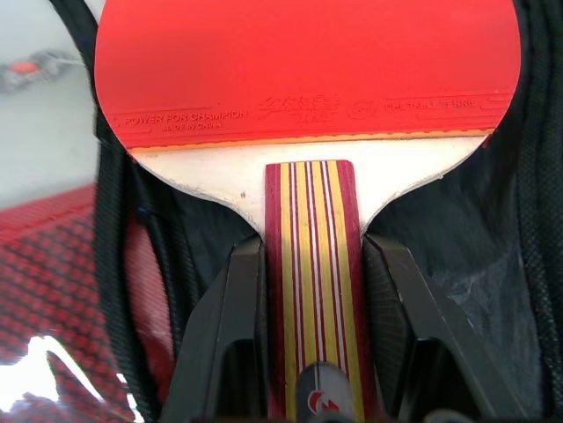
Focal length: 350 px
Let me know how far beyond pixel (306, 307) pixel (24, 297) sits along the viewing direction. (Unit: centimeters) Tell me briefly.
Something like 3.1cm.
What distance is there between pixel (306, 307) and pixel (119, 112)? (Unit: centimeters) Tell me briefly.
Best guess: 8.1cm.
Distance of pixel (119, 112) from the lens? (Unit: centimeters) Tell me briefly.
Maybe 10.6cm.
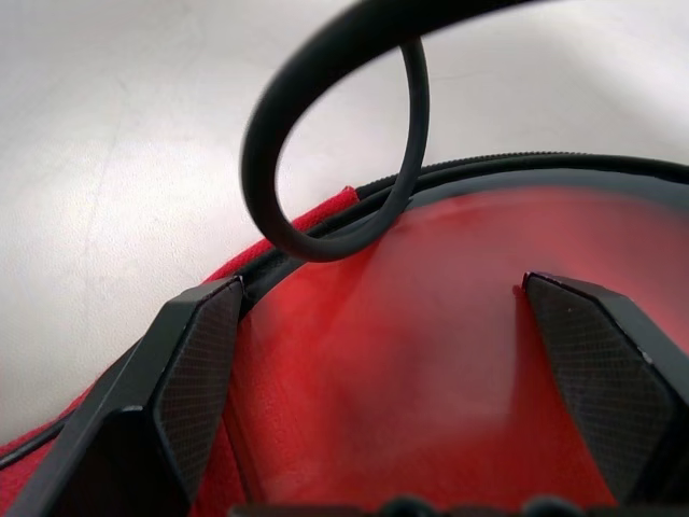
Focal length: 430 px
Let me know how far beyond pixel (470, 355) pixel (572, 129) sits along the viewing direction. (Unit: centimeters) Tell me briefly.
Something like 5.3cm.
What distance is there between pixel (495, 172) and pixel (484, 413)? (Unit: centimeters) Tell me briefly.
Best guess: 6.3cm.
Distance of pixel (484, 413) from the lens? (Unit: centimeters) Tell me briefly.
Maybe 9.2cm.
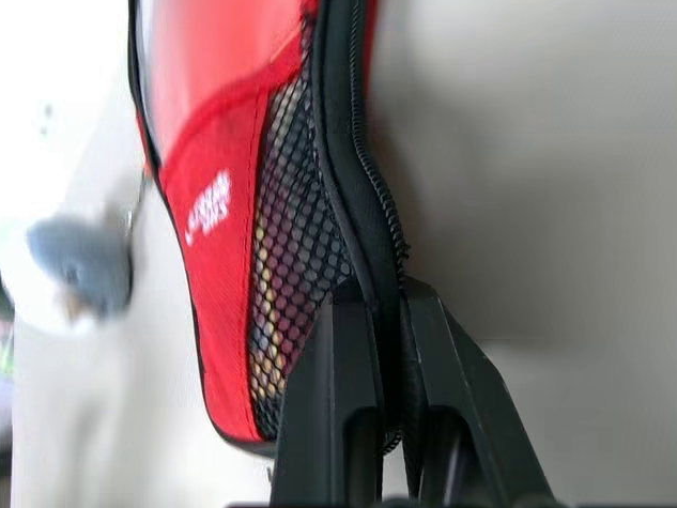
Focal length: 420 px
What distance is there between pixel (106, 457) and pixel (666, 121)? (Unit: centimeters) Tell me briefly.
Best guess: 35.9cm.
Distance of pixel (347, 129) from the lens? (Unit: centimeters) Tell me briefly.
Maybe 9.5cm.
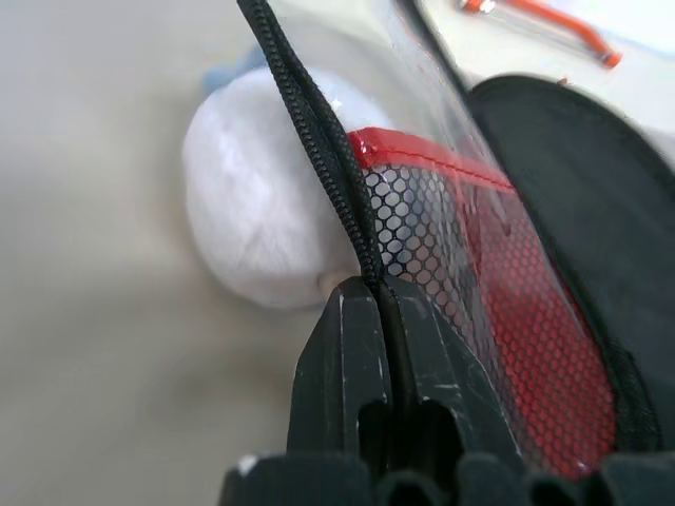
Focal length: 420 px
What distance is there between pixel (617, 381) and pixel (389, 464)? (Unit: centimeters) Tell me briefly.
Best guess: 12.4cm.
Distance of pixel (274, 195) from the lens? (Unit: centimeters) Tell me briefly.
Maybe 10.4cm.
